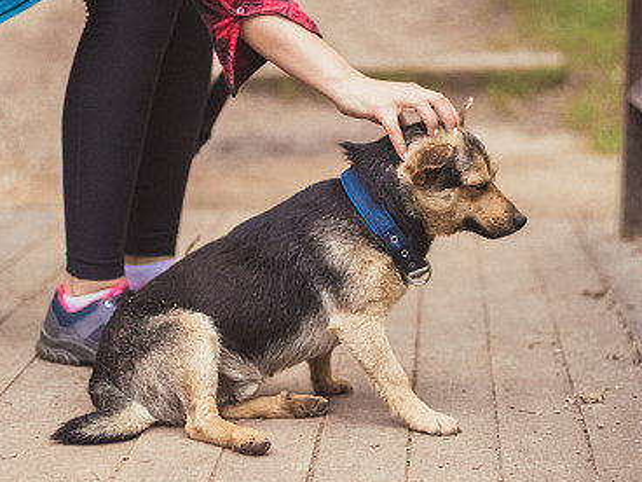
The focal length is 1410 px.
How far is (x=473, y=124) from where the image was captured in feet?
26.3

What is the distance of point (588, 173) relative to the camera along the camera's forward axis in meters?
7.03

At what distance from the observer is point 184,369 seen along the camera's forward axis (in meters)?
2.84

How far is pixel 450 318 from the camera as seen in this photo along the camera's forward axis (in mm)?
3799

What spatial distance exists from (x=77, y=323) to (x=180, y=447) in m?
0.65

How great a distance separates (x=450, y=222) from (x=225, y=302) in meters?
0.51

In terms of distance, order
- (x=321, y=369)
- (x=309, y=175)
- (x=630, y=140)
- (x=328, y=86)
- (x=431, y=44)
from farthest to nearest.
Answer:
(x=431, y=44), (x=309, y=175), (x=630, y=140), (x=321, y=369), (x=328, y=86)

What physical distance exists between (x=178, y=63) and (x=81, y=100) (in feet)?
1.15

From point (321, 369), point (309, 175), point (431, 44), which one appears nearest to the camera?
point (321, 369)

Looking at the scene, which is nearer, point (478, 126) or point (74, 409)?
point (74, 409)

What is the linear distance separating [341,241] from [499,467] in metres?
0.59

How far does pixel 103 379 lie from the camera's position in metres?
2.96

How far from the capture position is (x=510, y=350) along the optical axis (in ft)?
11.5

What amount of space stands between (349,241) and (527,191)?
3.82 metres

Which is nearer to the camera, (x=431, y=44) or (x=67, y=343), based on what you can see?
(x=67, y=343)

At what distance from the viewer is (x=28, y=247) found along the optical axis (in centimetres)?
458

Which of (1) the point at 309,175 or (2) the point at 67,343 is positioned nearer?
(2) the point at 67,343

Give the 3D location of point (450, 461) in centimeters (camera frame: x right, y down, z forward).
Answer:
(25, 42, 269)

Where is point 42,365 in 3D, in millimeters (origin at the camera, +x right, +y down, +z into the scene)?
(-658, 295, 3373)

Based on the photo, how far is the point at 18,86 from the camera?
27.0 feet

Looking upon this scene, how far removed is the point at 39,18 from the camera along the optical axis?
9.12 m

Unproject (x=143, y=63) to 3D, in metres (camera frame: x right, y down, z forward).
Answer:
(-0.41, -0.41, 3.25)

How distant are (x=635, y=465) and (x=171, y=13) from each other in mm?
1457
